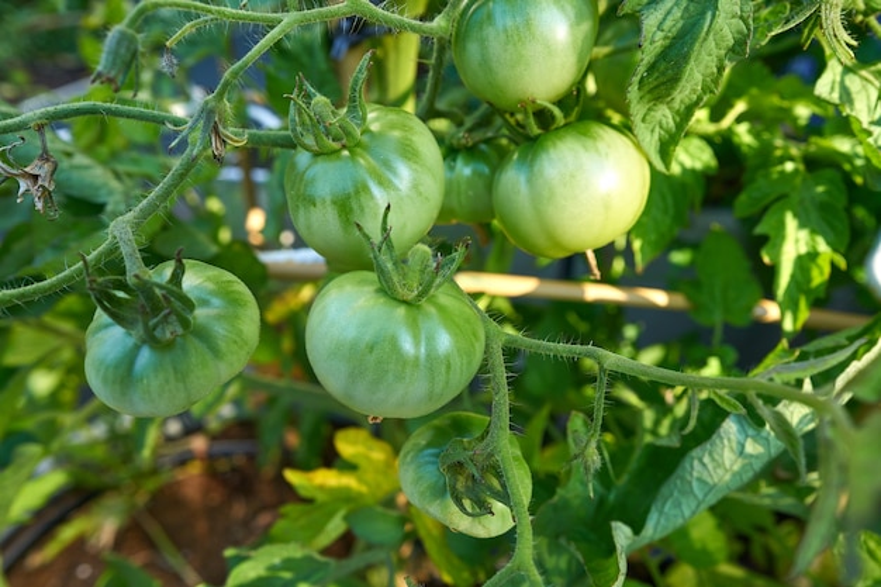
the thin stalk @ (686, 377) tip-to-tip length - 131mm
longest side of the green tomato @ (391, 346) - 64mm
width (the shaded leaf @ (805, 242)) - 44mm
nearer the camera, the tomato leaf @ (715, 470) or the thin stalk @ (686, 377) - The thin stalk
distance from camera to the green calyx @ (413, 266) - 395mm
